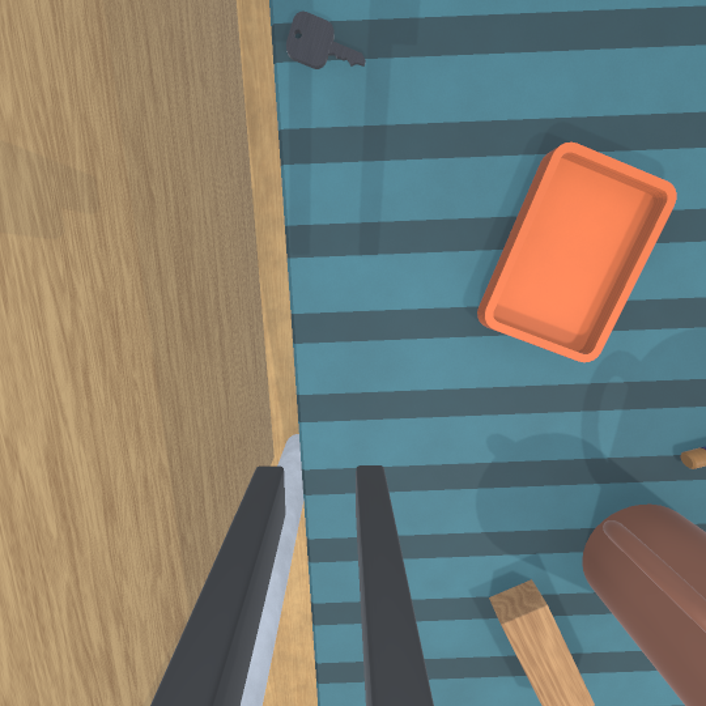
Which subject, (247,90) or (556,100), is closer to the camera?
(556,100)

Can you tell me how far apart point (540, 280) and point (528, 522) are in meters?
0.152

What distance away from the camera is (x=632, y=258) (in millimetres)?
201

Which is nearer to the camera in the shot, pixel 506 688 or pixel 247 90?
pixel 506 688

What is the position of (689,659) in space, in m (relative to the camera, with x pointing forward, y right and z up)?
(0.169, 0.151, -0.137)

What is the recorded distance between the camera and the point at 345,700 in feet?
0.866

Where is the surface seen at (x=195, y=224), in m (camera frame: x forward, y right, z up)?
(0.626, -0.267, 0.220)

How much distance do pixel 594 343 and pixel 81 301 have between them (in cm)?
42.1

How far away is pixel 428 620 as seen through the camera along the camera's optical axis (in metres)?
0.252

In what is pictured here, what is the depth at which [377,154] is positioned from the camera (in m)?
0.195

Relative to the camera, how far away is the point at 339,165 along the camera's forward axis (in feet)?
0.643

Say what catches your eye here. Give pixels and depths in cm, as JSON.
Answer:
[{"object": "mug", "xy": [651, 605], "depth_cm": 19.2}, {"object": "block", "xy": [541, 650], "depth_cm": 23.3}, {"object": "tray", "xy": [575, 251], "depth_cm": 20.3}, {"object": "key", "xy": [317, 43], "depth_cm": 18.2}]

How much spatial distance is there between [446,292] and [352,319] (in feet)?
0.182

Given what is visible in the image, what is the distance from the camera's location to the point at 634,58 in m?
0.188

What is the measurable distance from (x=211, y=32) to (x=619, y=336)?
36.70 inches

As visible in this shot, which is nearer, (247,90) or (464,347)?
(464,347)

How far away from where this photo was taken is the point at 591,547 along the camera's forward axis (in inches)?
9.33

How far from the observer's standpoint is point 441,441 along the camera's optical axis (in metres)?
0.227
